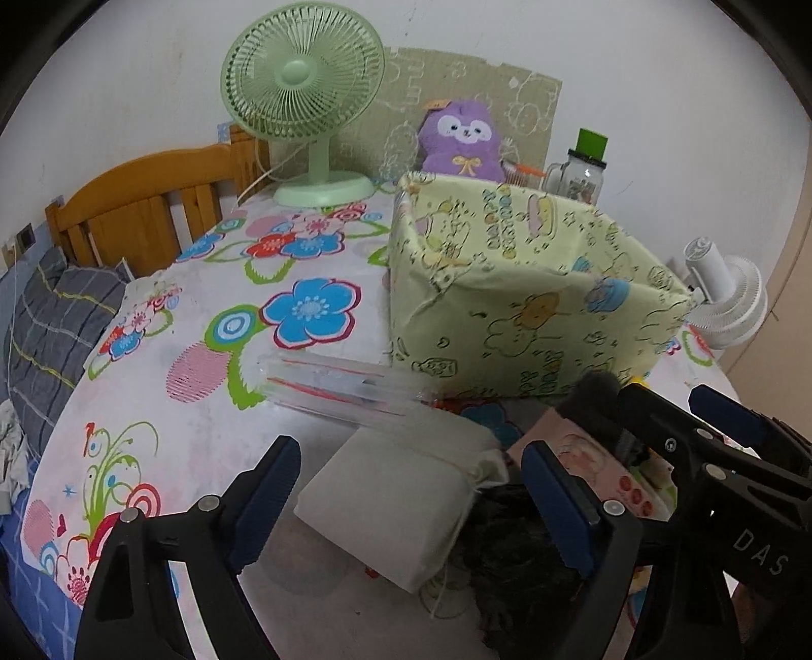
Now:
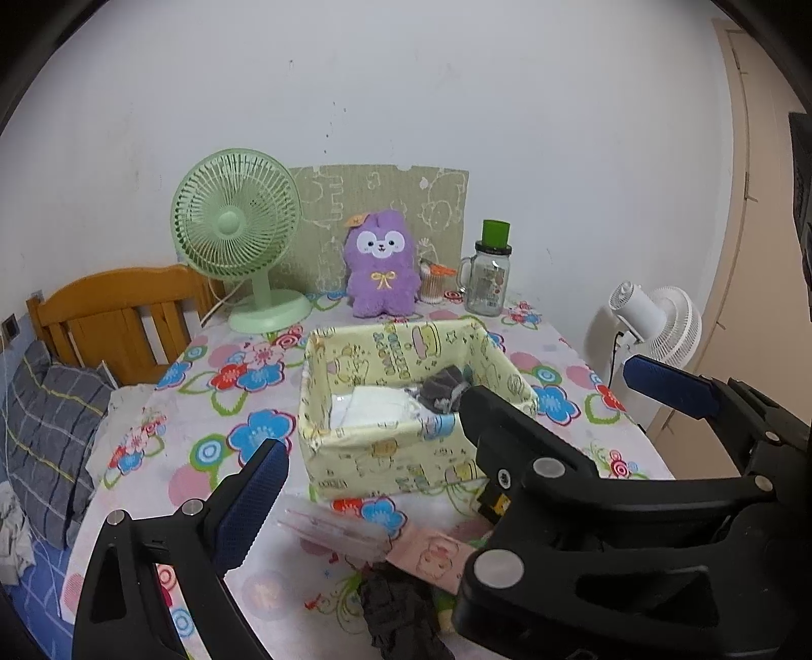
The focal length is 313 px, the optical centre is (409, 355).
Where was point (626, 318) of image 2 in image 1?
[699, 272]
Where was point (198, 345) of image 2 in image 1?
[234, 218]
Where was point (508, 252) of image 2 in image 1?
[603, 165]
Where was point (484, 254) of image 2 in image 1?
[579, 161]
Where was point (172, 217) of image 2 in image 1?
[224, 73]
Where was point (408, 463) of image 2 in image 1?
[550, 348]
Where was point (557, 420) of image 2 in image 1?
[665, 348]
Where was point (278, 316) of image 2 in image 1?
[337, 191]
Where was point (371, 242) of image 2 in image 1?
[454, 126]
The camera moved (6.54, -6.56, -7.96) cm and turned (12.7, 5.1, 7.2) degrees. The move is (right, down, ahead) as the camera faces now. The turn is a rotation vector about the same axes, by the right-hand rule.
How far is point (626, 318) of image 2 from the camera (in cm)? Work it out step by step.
In image 1: (699, 272)
Lens distortion: too large to triangulate
Estimated depth ≈ 64.8 cm
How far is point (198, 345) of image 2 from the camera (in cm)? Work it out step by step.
In image 1: (234, 218)
Lens distortion: too large to triangulate
Estimated depth ≈ 47.4 cm
